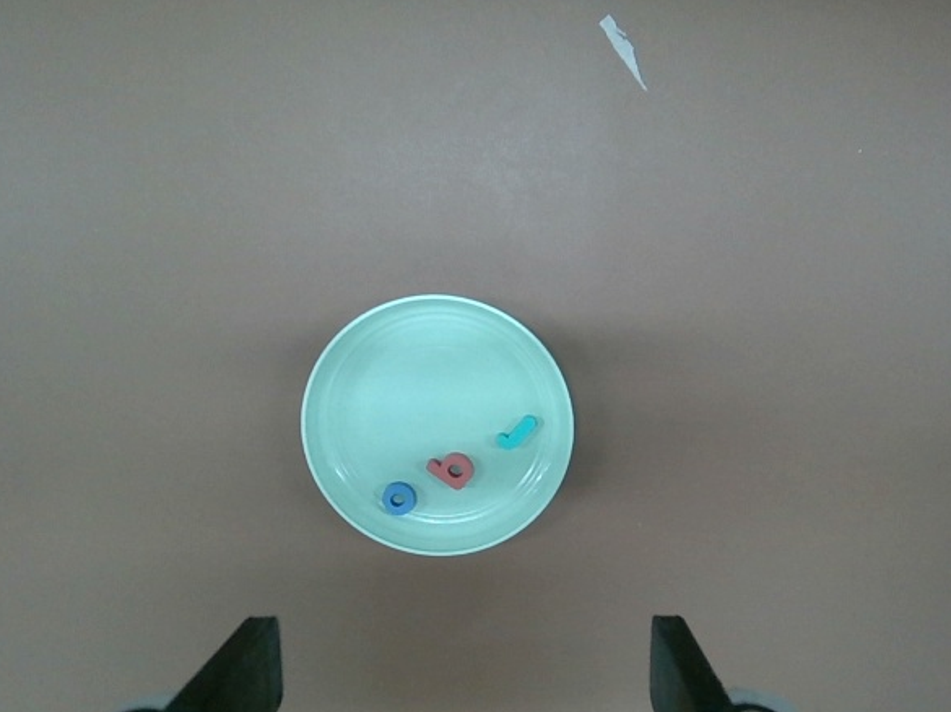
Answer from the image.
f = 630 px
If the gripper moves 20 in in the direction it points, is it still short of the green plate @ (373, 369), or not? Nope
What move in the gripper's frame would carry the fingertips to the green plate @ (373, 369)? Left 90 mm, then up 52 mm, then forward 309 mm
